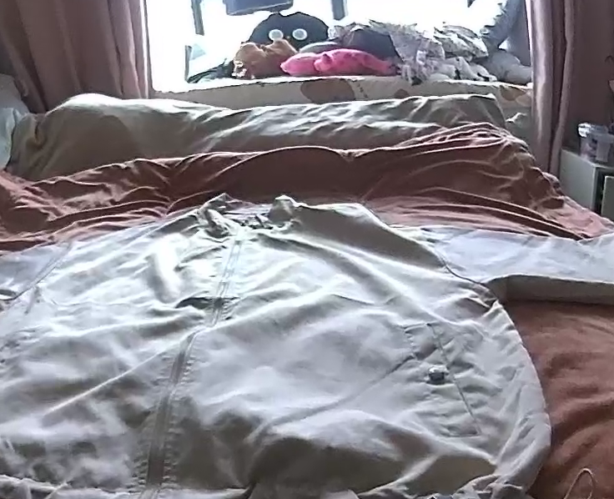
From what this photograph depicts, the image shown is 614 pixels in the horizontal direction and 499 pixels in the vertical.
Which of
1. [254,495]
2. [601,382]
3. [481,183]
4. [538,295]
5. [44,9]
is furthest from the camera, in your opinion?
[44,9]

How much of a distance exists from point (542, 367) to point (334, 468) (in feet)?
0.817

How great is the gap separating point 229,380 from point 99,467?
123 mm

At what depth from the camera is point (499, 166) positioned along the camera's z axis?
3.374 ft

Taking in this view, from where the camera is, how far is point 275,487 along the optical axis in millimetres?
296

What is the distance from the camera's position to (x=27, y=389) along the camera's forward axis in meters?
0.401

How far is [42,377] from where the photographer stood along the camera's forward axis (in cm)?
41.7

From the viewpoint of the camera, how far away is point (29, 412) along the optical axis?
1.216ft

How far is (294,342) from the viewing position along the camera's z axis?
0.468 m

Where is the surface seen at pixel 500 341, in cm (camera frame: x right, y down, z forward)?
(18.5, 7.8, 45.8)

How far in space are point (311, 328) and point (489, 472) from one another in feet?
0.752

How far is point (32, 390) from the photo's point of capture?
39.9cm

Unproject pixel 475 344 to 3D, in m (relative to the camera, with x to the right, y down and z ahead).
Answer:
(0.160, 0.081, 0.461)

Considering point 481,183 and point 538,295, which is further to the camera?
point 481,183

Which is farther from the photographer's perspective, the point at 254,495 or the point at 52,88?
the point at 52,88

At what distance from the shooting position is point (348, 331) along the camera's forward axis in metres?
0.490

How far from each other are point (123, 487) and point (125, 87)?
1811 mm

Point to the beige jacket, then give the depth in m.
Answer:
(228, 374), 0.404 m
